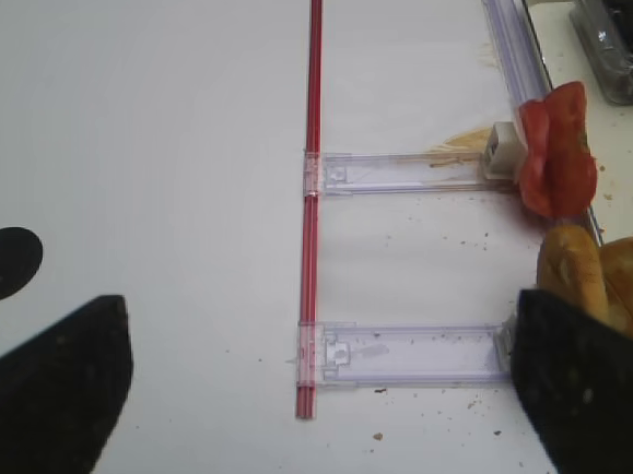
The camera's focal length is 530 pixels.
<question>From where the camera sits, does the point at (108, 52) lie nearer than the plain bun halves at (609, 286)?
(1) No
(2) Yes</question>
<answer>(1) No</answer>
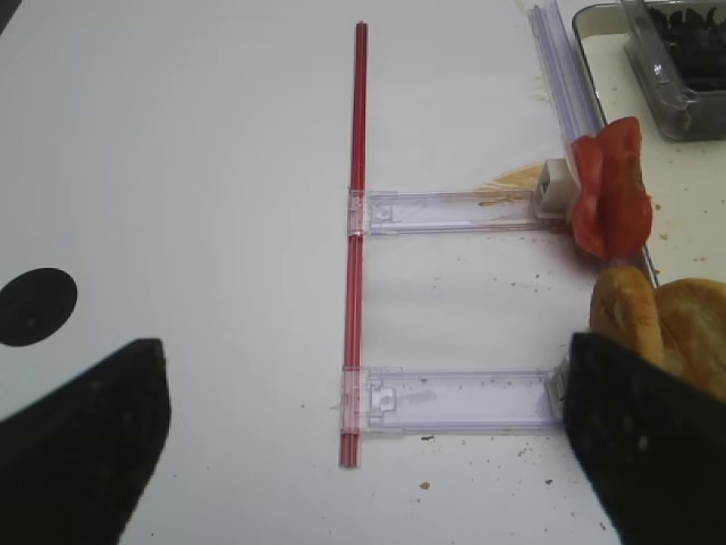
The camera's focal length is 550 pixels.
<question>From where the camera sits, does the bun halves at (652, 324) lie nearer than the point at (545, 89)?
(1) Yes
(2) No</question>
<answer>(1) Yes</answer>
